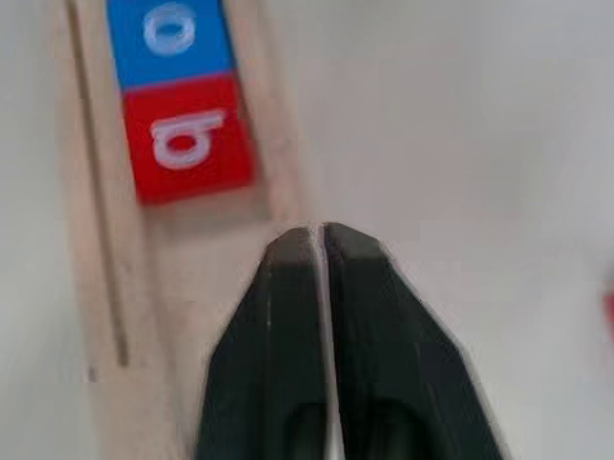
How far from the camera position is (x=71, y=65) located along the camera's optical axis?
135mm

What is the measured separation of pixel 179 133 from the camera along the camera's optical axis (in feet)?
0.402

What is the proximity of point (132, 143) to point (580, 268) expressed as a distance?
12.2 cm

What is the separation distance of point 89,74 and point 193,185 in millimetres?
47

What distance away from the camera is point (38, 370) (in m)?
0.122

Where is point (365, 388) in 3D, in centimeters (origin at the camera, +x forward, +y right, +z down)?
(6.3, 0.7, 1.9)

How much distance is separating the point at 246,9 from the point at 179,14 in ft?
0.069

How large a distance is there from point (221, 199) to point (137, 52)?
1.73 inches

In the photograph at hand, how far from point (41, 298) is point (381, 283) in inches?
3.65

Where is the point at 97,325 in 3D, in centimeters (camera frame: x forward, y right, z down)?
(12.4, -5.2, 2.4)

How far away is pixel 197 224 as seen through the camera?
130mm

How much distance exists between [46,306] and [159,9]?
0.083 m

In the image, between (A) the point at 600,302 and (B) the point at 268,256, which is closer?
(B) the point at 268,256

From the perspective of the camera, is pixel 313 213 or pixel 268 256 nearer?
pixel 268 256

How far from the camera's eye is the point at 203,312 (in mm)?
124

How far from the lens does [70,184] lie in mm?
129

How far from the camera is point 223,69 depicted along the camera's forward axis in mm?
127

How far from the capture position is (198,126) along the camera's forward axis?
0.404 feet

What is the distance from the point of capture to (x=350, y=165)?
136 mm

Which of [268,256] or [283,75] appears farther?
[283,75]

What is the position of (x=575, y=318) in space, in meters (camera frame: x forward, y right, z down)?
(0.135, 0.071, 0.023)
